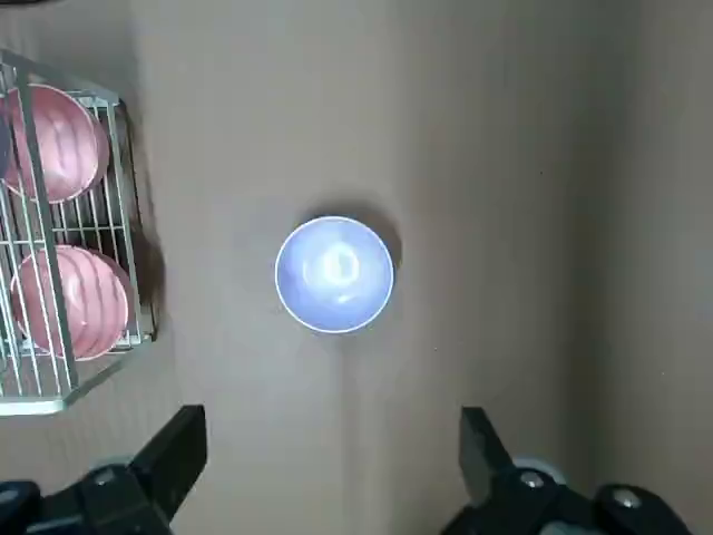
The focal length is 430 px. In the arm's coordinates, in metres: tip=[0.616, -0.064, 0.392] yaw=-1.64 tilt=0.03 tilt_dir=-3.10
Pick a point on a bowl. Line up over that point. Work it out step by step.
Bowl: pixel (332, 266)
Going straight down, the gripper lands at: (355, 265)
Error right in the image ≈ -0.028 m
Error up in the image ≈ -0.002 m
Image right, in the arm's axes = (cos(yaw), sin(yaw)) = (cos(-1.64), sin(-1.64)) = (-0.069, -0.998)
Image up, in the arm's axes = (-sin(yaw), cos(yaw)) = (0.998, -0.069)
Move = error right × image right + error up × image up = -0.028 × (-0.069, -0.998) + (-0.002) × (0.998, -0.069) = (0.000, 0.028) m
Goal = tip + move = (0.616, -0.064) + (0.000, 0.028) = (0.616, -0.036) m
Distance to move = √(0.000² + 0.028²) = 0.028 m
Already lined up (within 0.02 m)? 0.028 ≥ 0.02, so no
